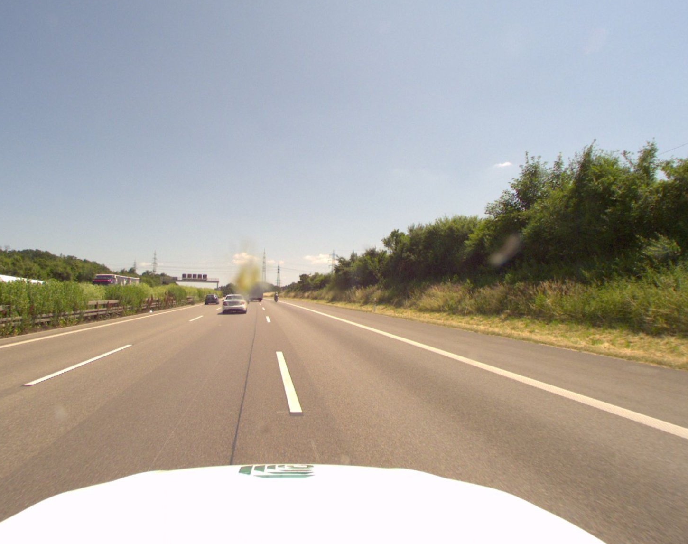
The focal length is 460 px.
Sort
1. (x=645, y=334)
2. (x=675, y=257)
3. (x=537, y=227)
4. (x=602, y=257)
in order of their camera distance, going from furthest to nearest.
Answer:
(x=537, y=227) > (x=602, y=257) > (x=675, y=257) > (x=645, y=334)

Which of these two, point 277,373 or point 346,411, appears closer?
point 346,411

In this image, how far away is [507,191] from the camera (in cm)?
3042

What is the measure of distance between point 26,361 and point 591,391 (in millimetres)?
11381

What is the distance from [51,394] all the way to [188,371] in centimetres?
259

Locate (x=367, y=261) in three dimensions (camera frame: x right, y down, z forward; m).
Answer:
(2.38, -1.13, 58.18)

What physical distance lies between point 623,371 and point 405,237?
3995 centimetres

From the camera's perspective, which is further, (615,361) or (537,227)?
(537,227)

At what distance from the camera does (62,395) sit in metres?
6.30

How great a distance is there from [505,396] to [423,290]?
29.2 meters

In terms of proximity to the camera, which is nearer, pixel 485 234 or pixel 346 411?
pixel 346 411

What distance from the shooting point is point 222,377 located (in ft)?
26.3

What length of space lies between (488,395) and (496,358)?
163 inches

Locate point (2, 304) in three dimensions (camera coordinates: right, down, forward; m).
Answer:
(-11.97, 1.13, 14.35)

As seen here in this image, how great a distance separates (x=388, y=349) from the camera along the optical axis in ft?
41.2

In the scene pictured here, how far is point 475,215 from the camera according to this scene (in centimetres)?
3781

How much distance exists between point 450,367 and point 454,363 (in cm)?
60

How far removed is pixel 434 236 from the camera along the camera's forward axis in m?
40.6

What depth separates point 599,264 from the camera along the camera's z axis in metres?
20.4

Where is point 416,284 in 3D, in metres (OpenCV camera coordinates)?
(5.46, 1.06, 38.59)

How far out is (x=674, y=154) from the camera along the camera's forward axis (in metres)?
19.6

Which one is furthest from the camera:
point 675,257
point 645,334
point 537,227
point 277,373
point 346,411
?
point 537,227

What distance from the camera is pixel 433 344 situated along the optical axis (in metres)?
13.6
